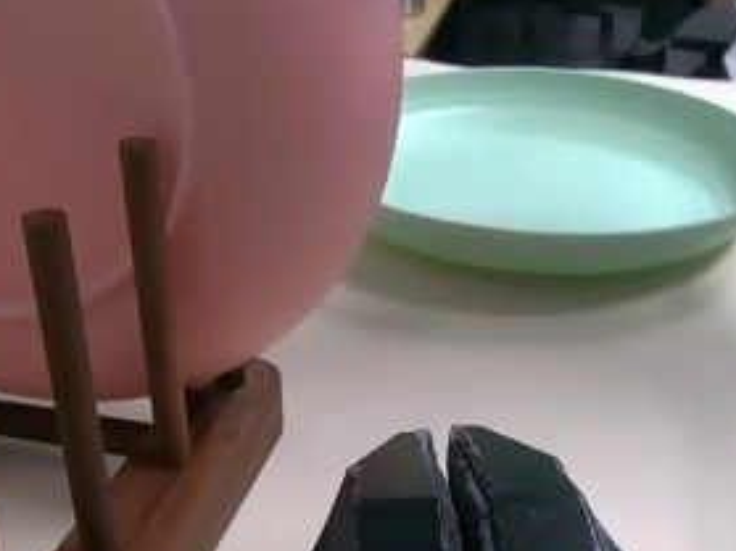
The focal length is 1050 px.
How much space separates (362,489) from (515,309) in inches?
11.40

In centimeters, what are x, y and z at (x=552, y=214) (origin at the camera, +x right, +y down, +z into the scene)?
(7.6, -2.5, 43.7)

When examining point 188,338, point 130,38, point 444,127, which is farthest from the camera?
point 444,127

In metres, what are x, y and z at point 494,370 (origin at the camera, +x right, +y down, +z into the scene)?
(0.040, 0.030, 0.329)

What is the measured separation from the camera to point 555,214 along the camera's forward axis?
17.20 inches

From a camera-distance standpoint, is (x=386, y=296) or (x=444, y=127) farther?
(x=444, y=127)

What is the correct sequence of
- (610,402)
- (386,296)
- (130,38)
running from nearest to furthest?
(130,38) → (610,402) → (386,296)

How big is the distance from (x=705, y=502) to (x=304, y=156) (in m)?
0.139

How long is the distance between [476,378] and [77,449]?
14.8 cm

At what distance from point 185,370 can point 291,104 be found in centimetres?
7.8

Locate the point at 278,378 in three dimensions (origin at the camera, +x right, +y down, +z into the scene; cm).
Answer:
(-2.5, 2.9, 29.6)

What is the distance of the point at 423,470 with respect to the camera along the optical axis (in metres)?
0.085

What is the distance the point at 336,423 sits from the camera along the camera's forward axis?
0.301 meters

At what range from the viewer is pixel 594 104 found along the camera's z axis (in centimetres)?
53.7

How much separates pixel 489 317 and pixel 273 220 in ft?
0.469

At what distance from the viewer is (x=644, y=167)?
1.600ft

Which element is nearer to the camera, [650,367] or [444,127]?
[650,367]

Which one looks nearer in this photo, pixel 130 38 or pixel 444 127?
pixel 130 38

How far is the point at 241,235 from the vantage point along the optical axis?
23.5cm

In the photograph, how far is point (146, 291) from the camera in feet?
0.765

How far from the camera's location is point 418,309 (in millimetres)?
365

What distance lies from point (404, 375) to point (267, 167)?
116 millimetres

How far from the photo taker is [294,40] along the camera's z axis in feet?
0.708
